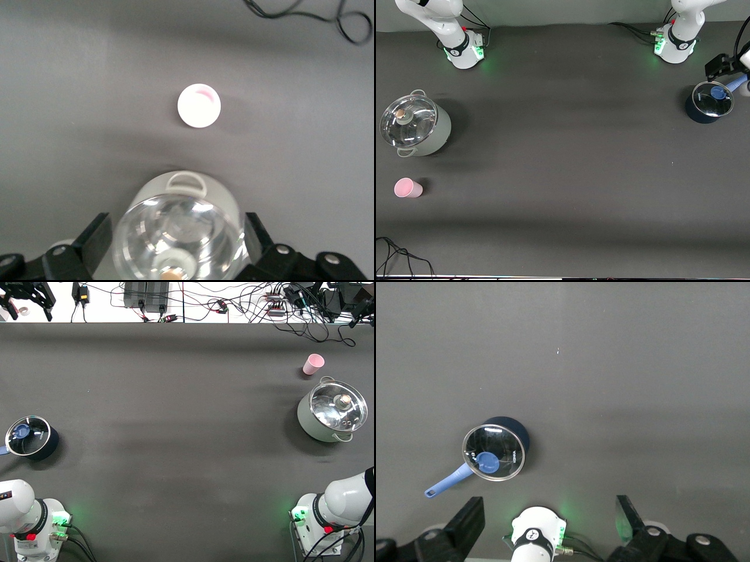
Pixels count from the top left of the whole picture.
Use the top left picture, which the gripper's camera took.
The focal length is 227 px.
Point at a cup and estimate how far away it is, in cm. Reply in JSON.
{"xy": [199, 105], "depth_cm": 47.6}
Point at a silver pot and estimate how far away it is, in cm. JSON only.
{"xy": [182, 233], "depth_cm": 52.6}
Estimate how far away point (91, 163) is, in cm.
53.5
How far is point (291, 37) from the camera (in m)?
0.442
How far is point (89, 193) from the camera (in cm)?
55.2
